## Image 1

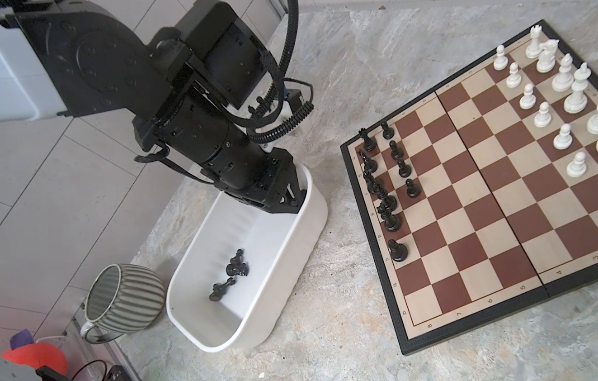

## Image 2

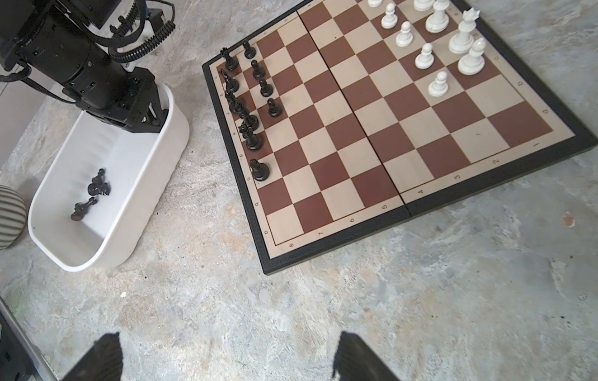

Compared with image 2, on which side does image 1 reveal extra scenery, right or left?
left
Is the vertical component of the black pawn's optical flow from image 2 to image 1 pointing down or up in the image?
down
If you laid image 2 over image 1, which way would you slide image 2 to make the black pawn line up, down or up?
down
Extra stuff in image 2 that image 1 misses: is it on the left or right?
right
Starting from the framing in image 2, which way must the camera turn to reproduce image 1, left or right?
left
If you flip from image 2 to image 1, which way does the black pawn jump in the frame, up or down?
down
